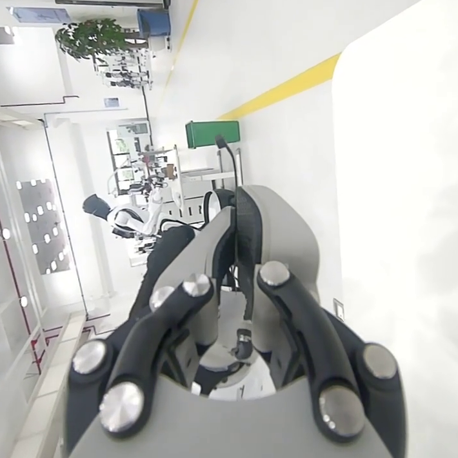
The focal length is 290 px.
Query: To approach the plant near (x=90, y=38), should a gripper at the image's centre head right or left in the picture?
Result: left
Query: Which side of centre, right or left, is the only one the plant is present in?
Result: left
